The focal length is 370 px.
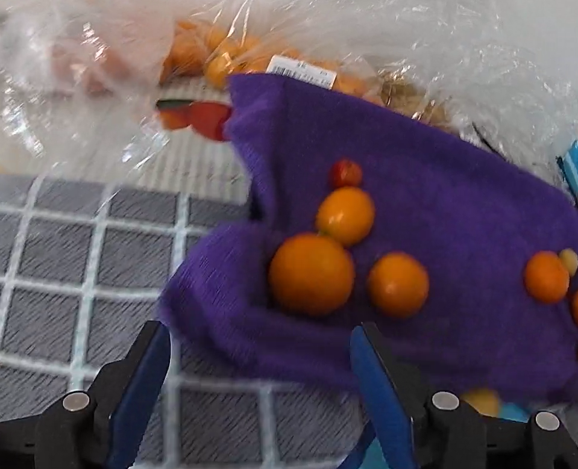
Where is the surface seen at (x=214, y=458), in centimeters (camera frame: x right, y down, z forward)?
(-2.9, 9.1, 12.8)

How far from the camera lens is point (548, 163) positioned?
15.61 inches

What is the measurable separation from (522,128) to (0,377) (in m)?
0.523

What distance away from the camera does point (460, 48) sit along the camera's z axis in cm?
33.1

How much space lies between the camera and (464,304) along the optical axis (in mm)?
217

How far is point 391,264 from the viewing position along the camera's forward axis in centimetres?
18.5

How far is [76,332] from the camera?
14.0cm

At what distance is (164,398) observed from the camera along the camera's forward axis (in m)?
0.134

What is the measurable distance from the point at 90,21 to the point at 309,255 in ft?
0.718

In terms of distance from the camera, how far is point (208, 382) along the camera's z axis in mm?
148

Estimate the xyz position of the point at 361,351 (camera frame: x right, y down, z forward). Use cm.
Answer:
(2.2, 3.5, 10.5)

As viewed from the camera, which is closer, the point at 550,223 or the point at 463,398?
the point at 463,398

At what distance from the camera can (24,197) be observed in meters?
0.162

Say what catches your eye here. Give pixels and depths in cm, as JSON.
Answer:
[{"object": "small red fruit", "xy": [346, 173], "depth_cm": 23.4}, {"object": "purple towel", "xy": [417, 189], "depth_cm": 27.8}]

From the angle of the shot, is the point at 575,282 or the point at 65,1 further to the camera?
the point at 575,282

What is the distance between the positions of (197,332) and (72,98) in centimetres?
16.0

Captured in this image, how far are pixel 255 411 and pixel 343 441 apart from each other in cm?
4.3

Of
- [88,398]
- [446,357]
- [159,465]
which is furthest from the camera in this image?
[446,357]
